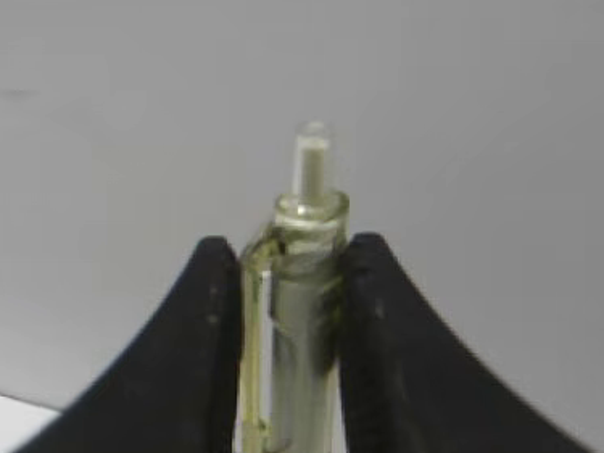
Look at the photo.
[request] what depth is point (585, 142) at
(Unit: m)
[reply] 0.228 m.
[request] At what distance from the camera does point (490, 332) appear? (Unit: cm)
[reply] 27.2 cm.
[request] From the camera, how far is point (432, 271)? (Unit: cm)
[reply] 26.8 cm.
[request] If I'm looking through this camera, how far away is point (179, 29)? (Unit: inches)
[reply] 10.1 in.
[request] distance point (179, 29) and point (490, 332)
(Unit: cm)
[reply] 14.5 cm.
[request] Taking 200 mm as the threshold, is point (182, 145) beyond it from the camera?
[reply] Yes.
